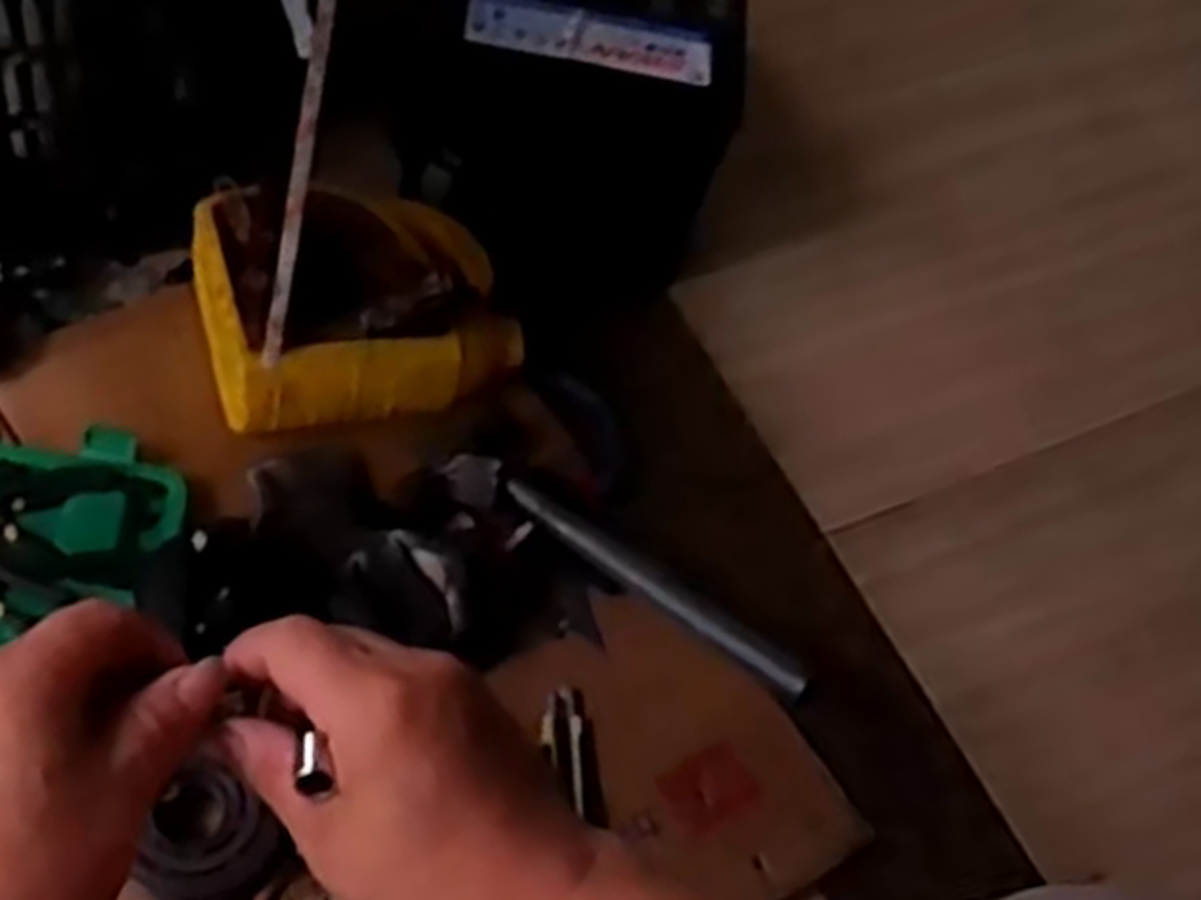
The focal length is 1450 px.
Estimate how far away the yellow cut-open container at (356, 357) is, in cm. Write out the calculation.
Edges: (201, 324), (520, 326)
Actual span ≈ 23.2 cm
Span in the image = sqrt((520 - 201)^2 + (326 - 324)^2) = 319 px
Distance from the camera = focal length * actual span / span in the image = 1450 * 23.2 / 319 = 105.5 cm
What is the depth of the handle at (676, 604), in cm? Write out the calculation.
Edges: (503, 482), (810, 689)
Actual span ≈ 24.6 cm
Span in the image = sqrt((810 - 503)^2 + (689 - 482)^2) = 370 px
Distance from the camera = focal length * actual span / span in the image = 1450 * 24.6 / 370 = 96.4 cm
